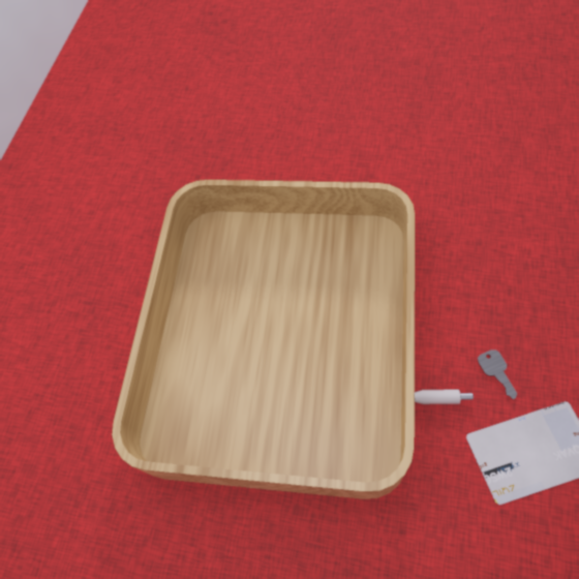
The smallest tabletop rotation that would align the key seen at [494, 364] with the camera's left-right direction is 68°.
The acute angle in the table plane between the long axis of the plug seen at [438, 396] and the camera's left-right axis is 1°.
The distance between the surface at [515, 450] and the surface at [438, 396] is 7 cm.
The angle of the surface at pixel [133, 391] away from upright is 1°.
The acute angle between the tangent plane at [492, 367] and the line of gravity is 90°.
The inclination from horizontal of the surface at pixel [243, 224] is 0°.
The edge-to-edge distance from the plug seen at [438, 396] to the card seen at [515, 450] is 2 cm.
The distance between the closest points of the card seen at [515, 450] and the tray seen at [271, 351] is 4 cm.
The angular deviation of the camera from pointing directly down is 28°.
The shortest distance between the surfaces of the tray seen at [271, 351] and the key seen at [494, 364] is 6 cm.
